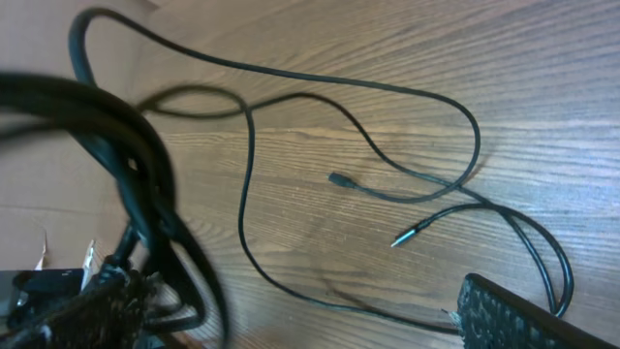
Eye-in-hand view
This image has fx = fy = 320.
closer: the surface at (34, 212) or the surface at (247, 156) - the surface at (247, 156)
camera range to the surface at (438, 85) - 32.9 centimetres
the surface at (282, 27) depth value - 51.5 centimetres
